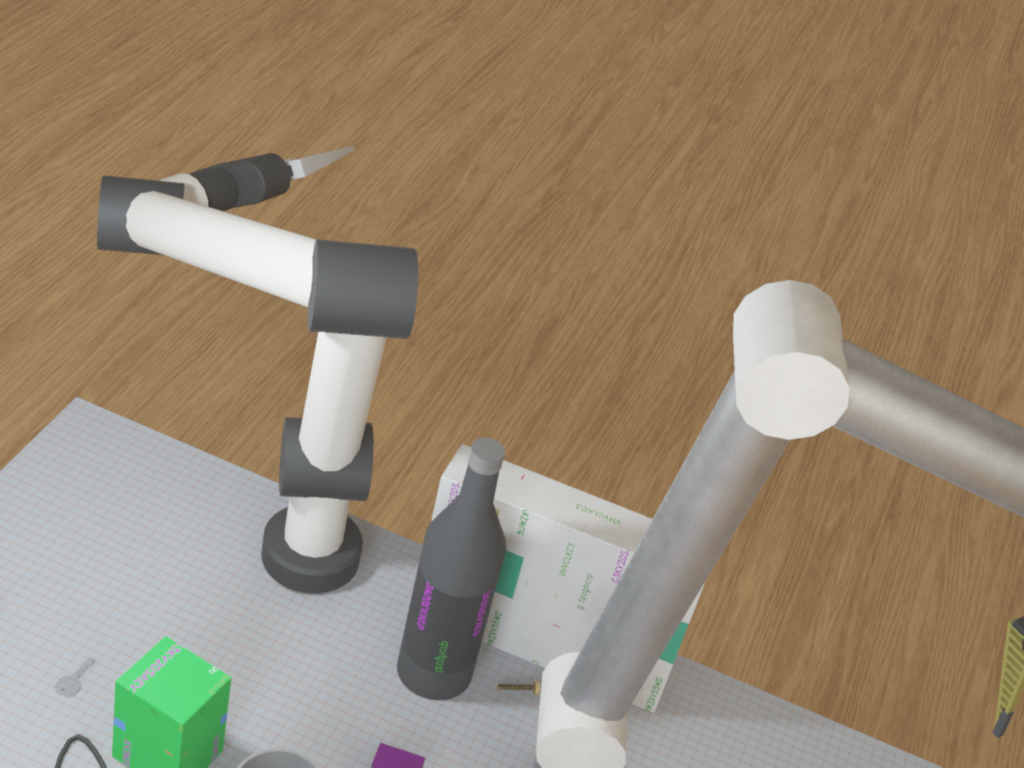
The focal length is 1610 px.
Query: Depth of the box at x=170, y=710 from the viewer?
1: 2.99m
2: 6.55m
3: 14.34m
4: 1.37m
Result: 4
Query: What's the depth of the key at x=72, y=681 in this frame?
1: 2.58m
2: 4.44m
3: 7.65m
4: 1.50m
Result: 4
Query: Need depth of the bolt at x=521, y=687 from the camera.
1: 0.39m
2: 0.79m
3: 1.59m
Result: 3
Query: Estimate, in the real 3D scene, the distance from the box at x=170, y=710 to the bolt at x=521, y=687.
1: 1.04m
2: 0.22m
3: 0.37m
4: 0.62m
Result: 3
